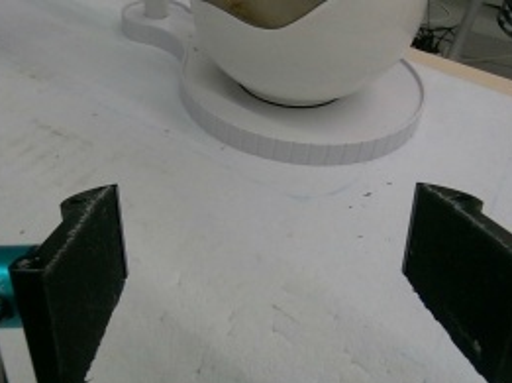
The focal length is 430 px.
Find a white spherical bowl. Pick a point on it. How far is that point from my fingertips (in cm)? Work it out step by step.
Where the fingertips would meet: at (264, 260), depth ≈ 11.2 cm
White spherical bowl: at (303, 63), depth ≈ 22.0 cm
Forward = object depth − fingertip depth = 22.0 − 11.2 = 10.8 cm
Right of the fingertips ≈ 2.8 cm
Down from the fingertips ≈ -9.5 cm
Straight-line distance = √(forward² + right² + down²) = √(10.8² + 2.8² + (-9.5)²) = 14.7 cm
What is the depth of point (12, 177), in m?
0.230
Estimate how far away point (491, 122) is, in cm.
29.0
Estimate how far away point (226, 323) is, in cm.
17.8
